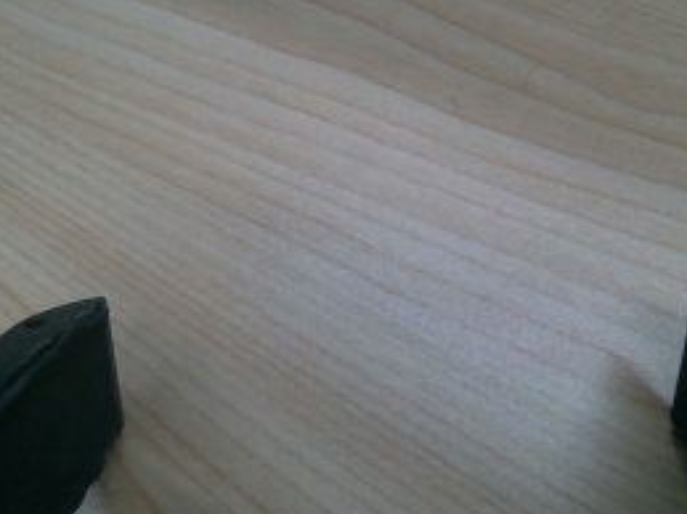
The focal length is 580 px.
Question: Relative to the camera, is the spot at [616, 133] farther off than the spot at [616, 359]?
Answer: yes

